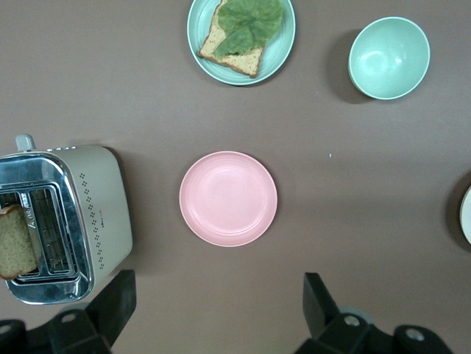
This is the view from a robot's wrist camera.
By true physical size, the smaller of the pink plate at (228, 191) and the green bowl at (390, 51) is the green bowl.
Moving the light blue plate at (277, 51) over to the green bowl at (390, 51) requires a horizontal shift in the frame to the right.
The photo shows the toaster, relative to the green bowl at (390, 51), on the left.
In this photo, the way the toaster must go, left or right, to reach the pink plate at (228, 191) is right.
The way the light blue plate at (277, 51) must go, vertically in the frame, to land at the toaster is down.
